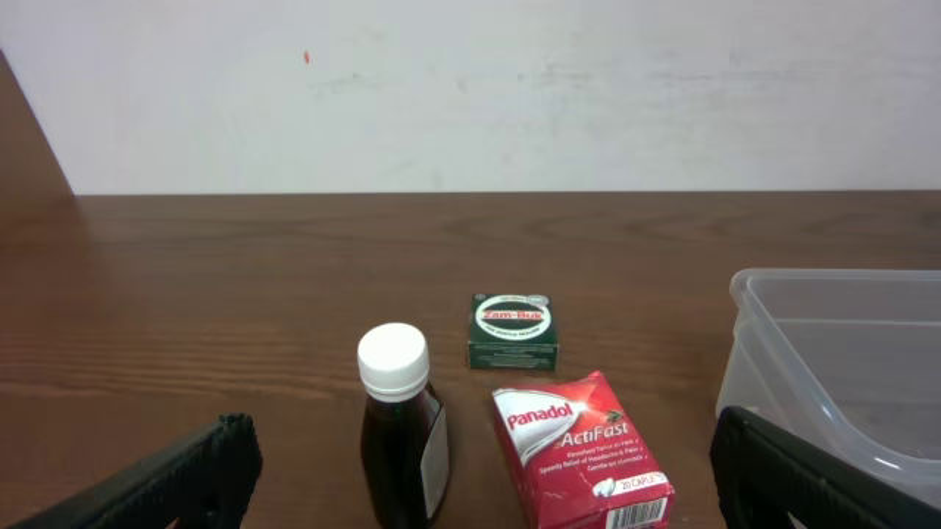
Question: Are my finger tips less than 10 inches off from the red Panadol packet?
Answer: Yes.

Question: Is the container at (834, 360) to your left, gripper-wise?
Answer: No.

Question: Along the viewing direction, how far away is the container at (834, 360)? No need to be exact.
Answer: 11 inches, roughly.

